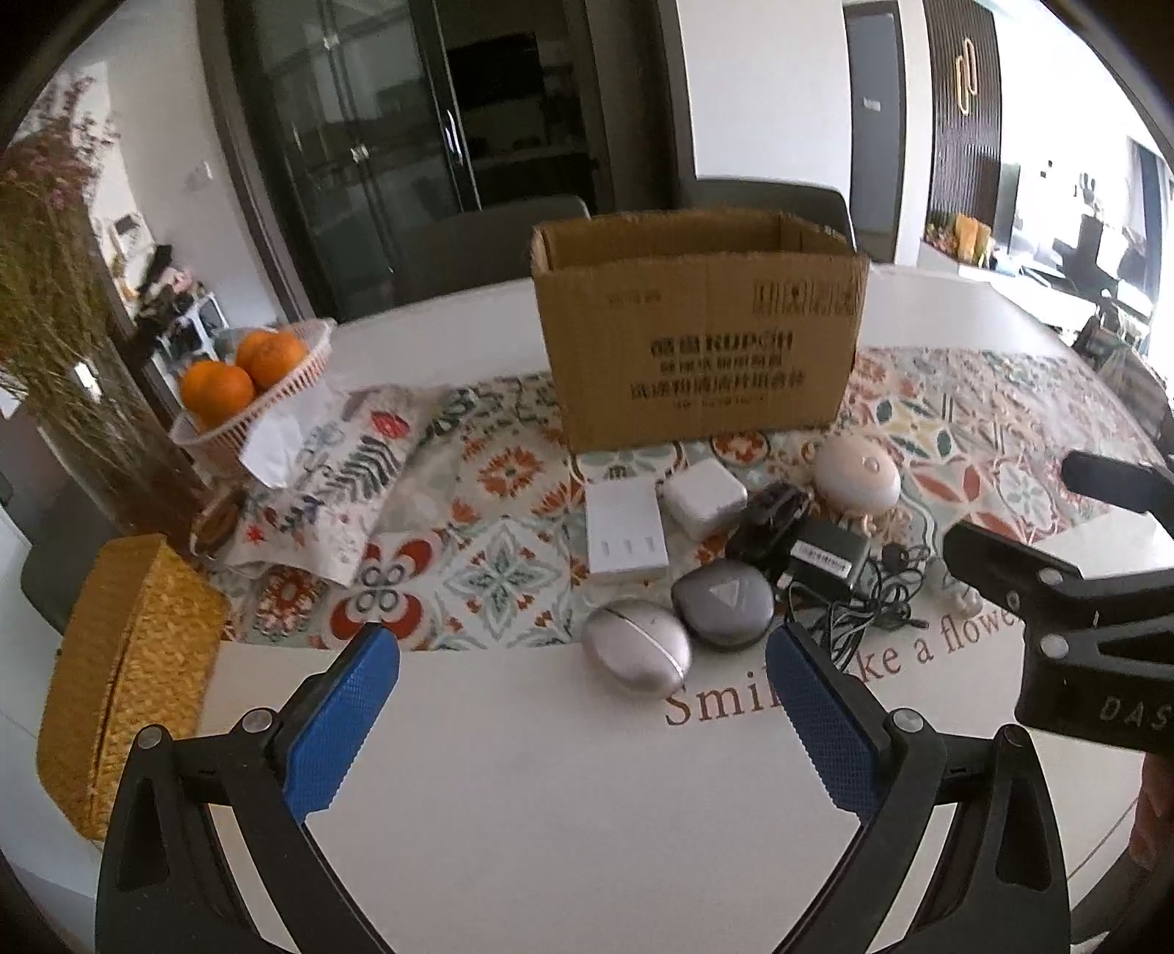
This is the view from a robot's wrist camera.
Which way the basket at (213,448) moves to reach the white adapter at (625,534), left or right in the image: right.
Carrying the white cube charger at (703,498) to the basket at (213,448) means a horizontal move to the left in the frame.
